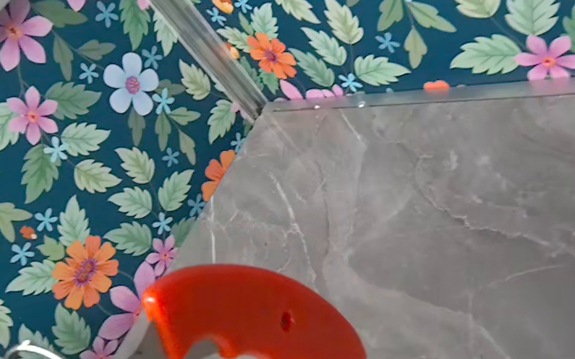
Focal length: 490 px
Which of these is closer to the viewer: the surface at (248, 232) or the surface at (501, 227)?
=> surface at (501, 227)
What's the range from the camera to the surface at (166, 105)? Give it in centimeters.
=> 78.3
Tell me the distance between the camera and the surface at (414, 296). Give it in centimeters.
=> 44.9
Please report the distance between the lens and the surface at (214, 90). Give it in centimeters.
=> 84.3
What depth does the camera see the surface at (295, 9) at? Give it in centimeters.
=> 64.4
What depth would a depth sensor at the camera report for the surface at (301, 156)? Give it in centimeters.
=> 67.6
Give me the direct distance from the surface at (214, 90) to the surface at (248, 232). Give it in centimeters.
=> 29.7
